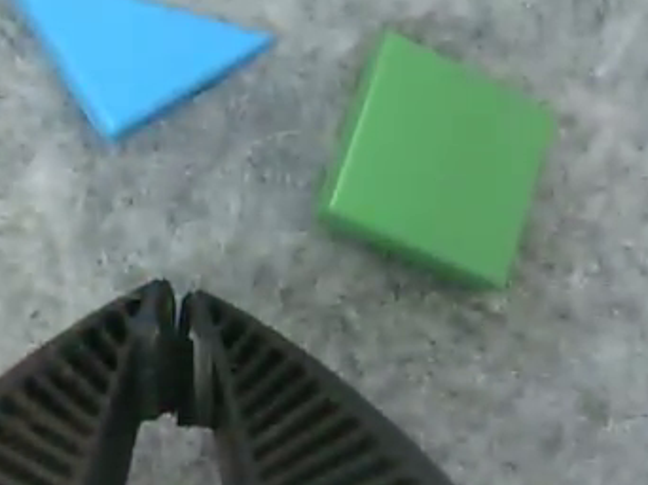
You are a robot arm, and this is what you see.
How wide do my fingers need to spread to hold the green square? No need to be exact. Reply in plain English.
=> Close to 36mm.
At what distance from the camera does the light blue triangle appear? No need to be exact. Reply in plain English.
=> Its depth is about 144mm.
